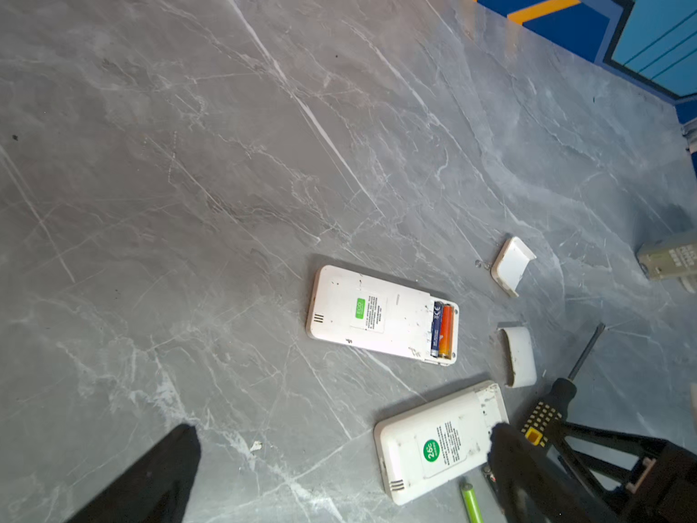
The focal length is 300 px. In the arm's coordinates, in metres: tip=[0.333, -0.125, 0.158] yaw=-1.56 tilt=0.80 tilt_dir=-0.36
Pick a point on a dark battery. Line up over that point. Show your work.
Dark battery: at (436, 330)
Where the gripper would land: (273, 393)
Error right in the picture ~ 0.137 m
Error up in the picture ~ 0.044 m
Picture right, in the arm's axes = (cos(yaw), sin(yaw)) = (cos(-1.56), sin(-1.56)) = (0.011, -1.000)
Picture up, in the arm's axes = (-sin(yaw), cos(yaw)) = (1.000, 0.011)
Move = error right * picture right + error up * picture up = 0.137 * (0.011, -1.000) + 0.044 * (1.000, 0.011) = (0.046, -0.137) m
Goal = tip + move = (0.333, -0.125) + (0.046, -0.137) = (0.379, -0.262) m
Distance to move = sqrt(0.046**2 + (-0.137)**2) = 0.145 m
Already lined up (within 0.02 m)? 0.145 >= 0.02, so no
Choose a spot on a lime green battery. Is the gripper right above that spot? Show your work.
Lime green battery: at (473, 511)
Where the gripper would land: (273, 393)
Error right in the picture ~ 0.168 m
Error up in the picture ~ -0.094 m
Picture right, in the arm's axes = (cos(yaw), sin(yaw)) = (cos(-1.56), sin(-1.56)) = (0.011, -1.000)
Picture up, in the arm's axes = (-sin(yaw), cos(yaw)) = (1.000, 0.011)
Move = error right * picture right + error up * picture up = 0.168 * (0.011, -1.000) + (-0.094) * (1.000, 0.011) = (-0.092, -0.169) m
Goal = tip + move = (0.333, -0.125) + (-0.092, -0.169) = (0.241, -0.294) m
Distance to move = sqrt((-0.092)**2 + (-0.169)**2) = 0.192 m
Lined up (within 0.02 m)? 0.192 >= 0.02, so no
